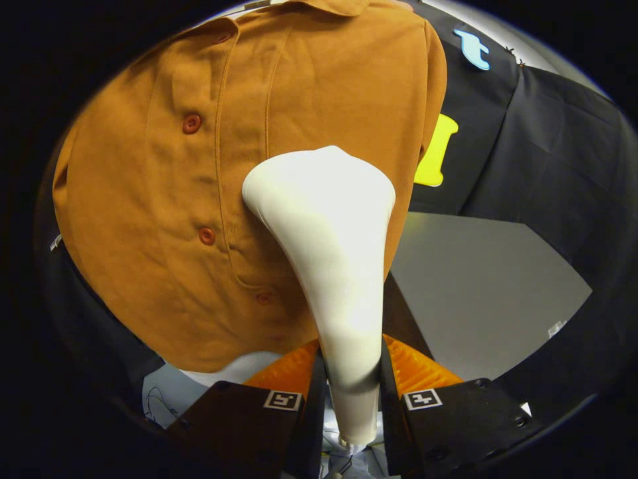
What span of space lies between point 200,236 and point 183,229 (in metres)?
0.016

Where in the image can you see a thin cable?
(157, 402)

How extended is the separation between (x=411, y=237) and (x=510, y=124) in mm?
936

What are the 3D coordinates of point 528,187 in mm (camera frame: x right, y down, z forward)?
(876, -279, 581)

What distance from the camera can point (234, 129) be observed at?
120mm

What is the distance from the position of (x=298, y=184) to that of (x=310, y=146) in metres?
0.044

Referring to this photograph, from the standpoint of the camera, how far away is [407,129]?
0.449ft

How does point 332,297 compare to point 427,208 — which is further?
point 427,208

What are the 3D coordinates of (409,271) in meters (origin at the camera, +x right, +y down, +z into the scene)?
(0.102, 0.041, 0.230)

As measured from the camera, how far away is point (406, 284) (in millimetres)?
212

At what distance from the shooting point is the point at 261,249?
16.9 cm

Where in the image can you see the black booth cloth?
(555,153)

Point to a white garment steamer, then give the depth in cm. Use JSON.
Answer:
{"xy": [329, 239], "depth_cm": 10.7}

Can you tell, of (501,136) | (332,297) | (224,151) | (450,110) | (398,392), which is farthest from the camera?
(501,136)

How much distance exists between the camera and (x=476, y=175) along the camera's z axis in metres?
0.735

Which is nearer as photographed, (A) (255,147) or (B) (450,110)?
(A) (255,147)

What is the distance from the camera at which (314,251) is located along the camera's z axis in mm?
108

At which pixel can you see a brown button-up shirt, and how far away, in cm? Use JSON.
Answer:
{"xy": [190, 199], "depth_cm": 13.9}

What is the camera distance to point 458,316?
17.4 cm

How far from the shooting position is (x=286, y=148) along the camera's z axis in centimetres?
13.6

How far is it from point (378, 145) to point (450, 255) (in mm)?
209
